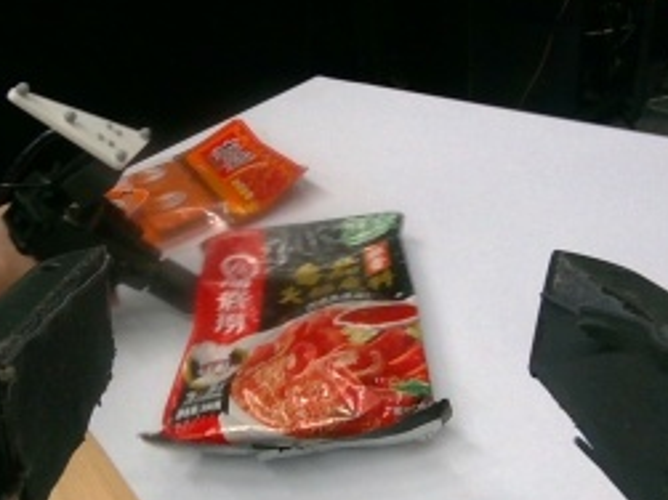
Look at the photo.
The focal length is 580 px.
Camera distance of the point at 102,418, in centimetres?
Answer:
approximately 33.8 cm
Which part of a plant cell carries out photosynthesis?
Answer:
The chloroplast
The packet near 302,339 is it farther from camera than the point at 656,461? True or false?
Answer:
true
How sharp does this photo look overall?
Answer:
Blurry and low resolution
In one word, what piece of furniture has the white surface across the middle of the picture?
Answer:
Table
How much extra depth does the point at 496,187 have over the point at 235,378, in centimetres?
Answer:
approximately 18.9 cm
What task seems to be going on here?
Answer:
A gripper seems to be reaching to pick up a food packet.
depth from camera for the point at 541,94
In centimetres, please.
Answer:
approximately 169.5 cm
